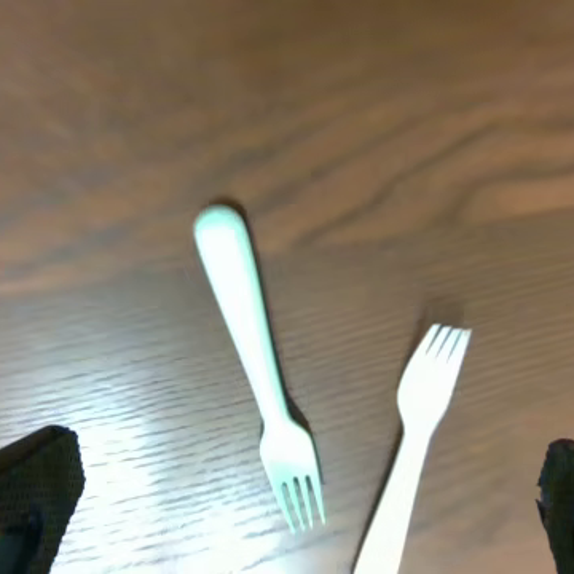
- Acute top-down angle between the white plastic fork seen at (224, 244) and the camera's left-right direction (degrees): 75°
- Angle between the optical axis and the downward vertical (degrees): 13°
